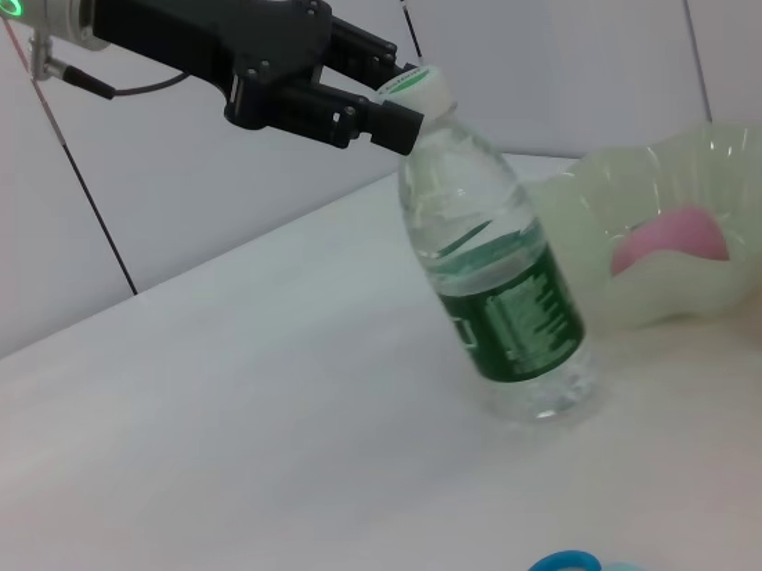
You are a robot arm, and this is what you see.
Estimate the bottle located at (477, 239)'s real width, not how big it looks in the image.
6 centimeters
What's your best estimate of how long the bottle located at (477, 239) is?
18 centimeters
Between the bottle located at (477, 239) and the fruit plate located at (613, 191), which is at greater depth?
The fruit plate
